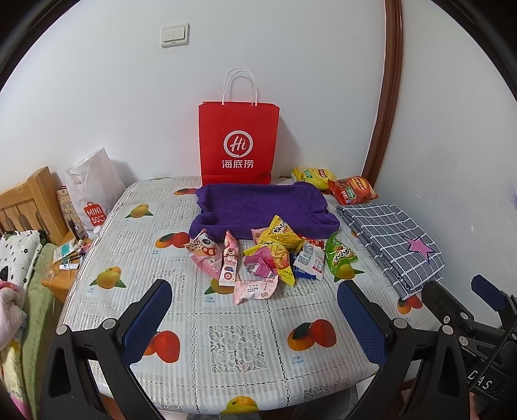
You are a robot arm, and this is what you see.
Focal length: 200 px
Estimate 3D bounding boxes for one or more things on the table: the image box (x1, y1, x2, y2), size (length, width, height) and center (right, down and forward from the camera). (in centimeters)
- pink snack package: [233, 253, 278, 305], [7.3, 6.9, 4.5], [-0.3, 11.7, 31.6] cm
- pink snack package: [250, 247, 277, 274], [4.3, 1.7, 5.8], [1.2, 9.5, 34.2] cm
- pink snack package: [185, 229, 222, 278], [5.8, 4.5, 6.4], [-9.0, 8.2, 34.1] cm
- pink snack package: [218, 230, 239, 286], [10.8, 3.2, 2.5], [-5.3, 9.2, 36.6] cm

